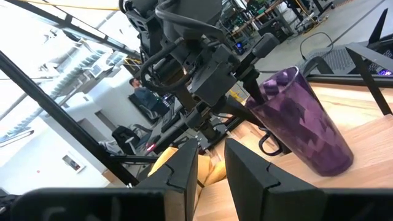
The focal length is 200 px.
the purple tumbler at (307, 122) depth estimate: 27 centimetres
the purple tumbler at (307, 122) est. width: 7 centimetres
the purple tumbler at (307, 122) length: 18 centimetres
